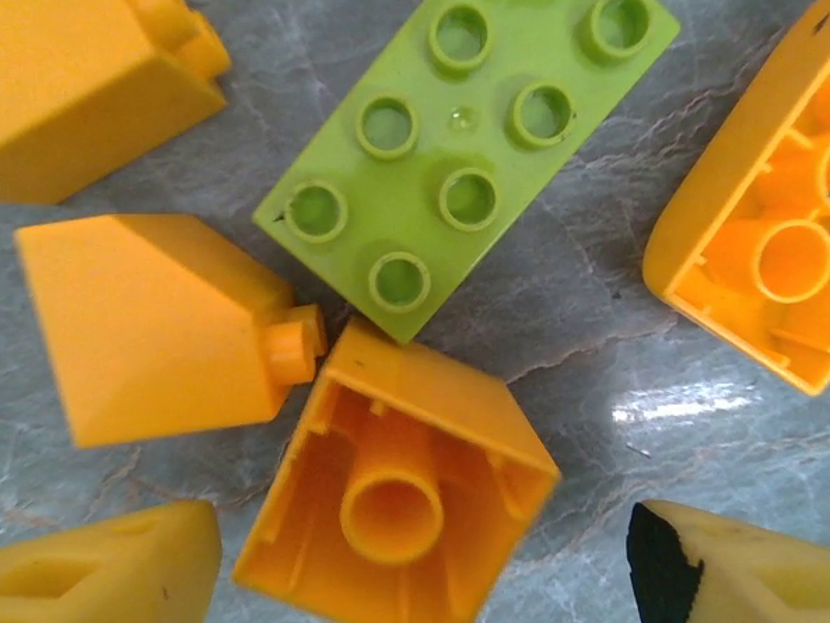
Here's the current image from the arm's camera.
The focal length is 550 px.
**Question:** If a grasp were aimed at the exact centre of this view, on which side of the hollow orange-yellow brick seen at <177, 336> would the gripper close, right or left?
**Answer:** right

**Question:** After the hollow orange-yellow brick seen at <177, 336> and the lime green brick seen at <493, 84> trade places, the lime green brick seen at <493, 84> ends up on which side of where it started in the image, right or left?
**Answer:** left

